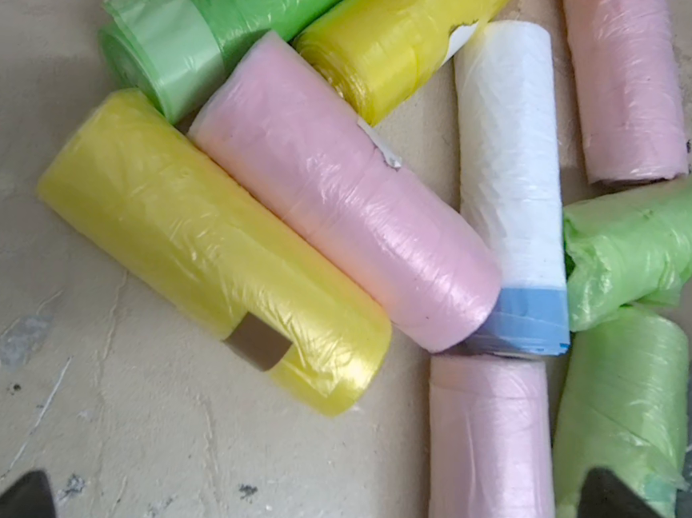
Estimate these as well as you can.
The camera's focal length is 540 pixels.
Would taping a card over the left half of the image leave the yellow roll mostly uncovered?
No.
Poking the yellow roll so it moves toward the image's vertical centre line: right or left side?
Left.
